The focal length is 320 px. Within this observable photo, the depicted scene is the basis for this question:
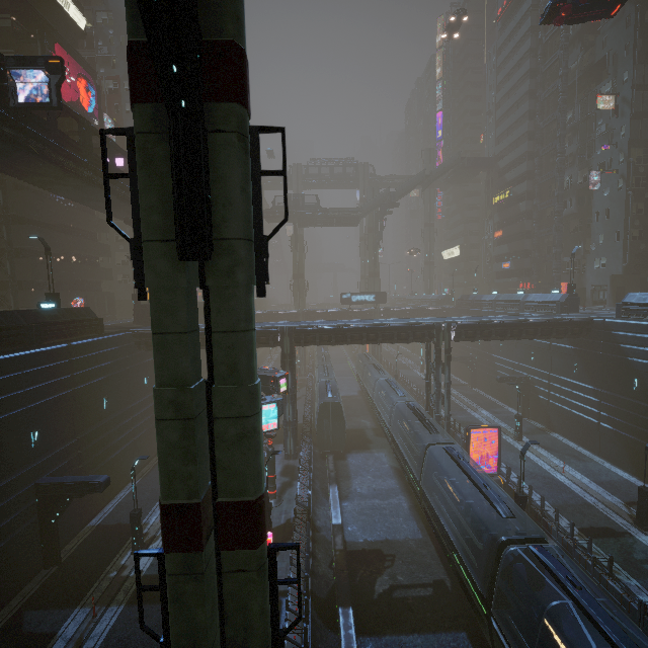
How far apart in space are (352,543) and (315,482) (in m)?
6.25

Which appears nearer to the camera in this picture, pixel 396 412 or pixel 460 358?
pixel 396 412

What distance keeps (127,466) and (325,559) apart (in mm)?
17520

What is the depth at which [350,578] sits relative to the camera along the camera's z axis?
17859 millimetres

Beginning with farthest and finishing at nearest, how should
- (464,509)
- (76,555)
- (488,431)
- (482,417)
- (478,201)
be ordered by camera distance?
(478,201) > (482,417) > (488,431) > (76,555) > (464,509)

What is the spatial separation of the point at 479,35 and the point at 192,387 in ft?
331

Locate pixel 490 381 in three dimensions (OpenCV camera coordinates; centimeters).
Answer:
(2326, 799, 4525)

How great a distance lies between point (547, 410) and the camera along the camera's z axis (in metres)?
34.2

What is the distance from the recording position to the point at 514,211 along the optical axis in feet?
177

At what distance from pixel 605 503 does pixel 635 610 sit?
9.66m

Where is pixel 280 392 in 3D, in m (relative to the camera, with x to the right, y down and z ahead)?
(-2.86, 4.54, 21.50)

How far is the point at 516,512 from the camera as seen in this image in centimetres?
1927

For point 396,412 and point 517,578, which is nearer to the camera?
point 517,578

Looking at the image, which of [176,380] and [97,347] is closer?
[176,380]

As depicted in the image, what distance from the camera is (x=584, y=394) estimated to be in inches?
1156

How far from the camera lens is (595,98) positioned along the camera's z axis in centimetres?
3828

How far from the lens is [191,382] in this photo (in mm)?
6684

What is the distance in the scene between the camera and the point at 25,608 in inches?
608

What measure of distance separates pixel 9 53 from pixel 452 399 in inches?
2373

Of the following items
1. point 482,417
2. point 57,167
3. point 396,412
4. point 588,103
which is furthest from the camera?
point 588,103

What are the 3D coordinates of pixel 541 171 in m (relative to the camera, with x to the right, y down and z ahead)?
(33.26, -23.34, 49.62)

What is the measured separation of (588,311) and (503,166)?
112ft

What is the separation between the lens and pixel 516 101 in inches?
2078
